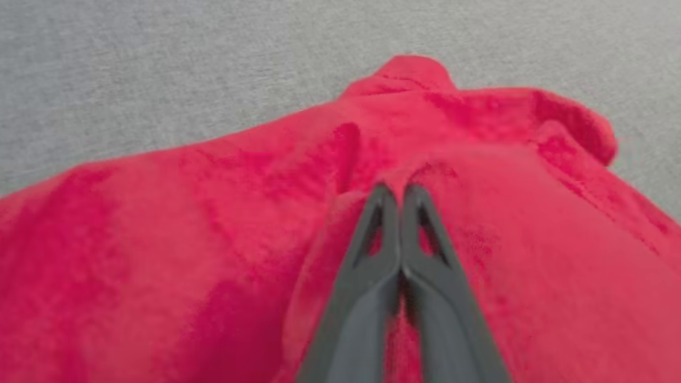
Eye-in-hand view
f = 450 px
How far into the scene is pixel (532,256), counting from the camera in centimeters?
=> Around 11.0 centimeters
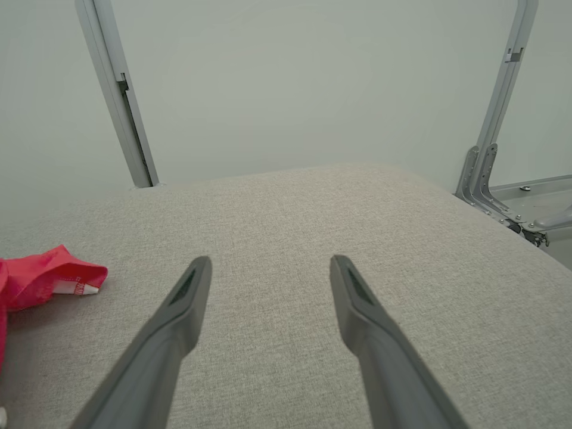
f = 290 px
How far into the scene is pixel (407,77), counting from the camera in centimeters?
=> Around 81.7 centimeters
